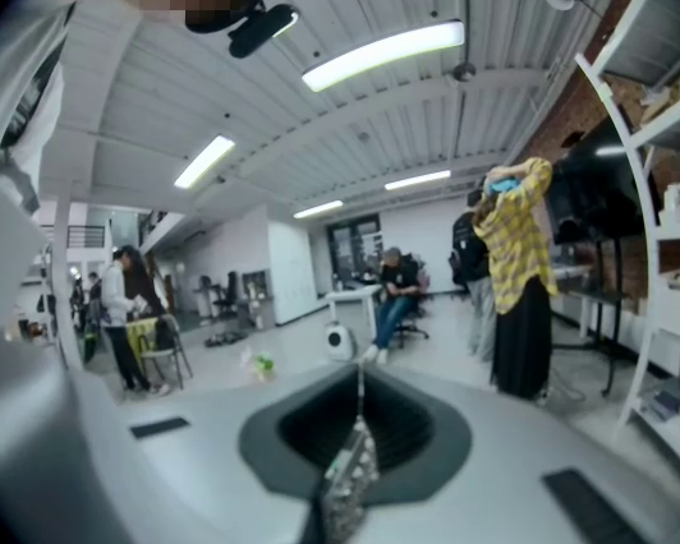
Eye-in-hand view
Compute the depth of point <308, 239> in camera coordinates.
about 534 centimetres
Estimate the distance between the camera and point <207, 280>.
about 457 centimetres
Depth of point <301, 174> from the viewer?
about 321 centimetres
Please tell me the depth of point <214, 351> as seen from the camera.
about 275 centimetres
Checking: how far is point <200, 161> from my camera right now?
about 172 centimetres
Which one is closer up, point <462, 178> or point <302, 340>?
point <302, 340>
Q: distance between point <207, 280> and point <462, 178>?
about 655 centimetres
From point <308, 239>, how far is point <214, 351>?
about 360 centimetres
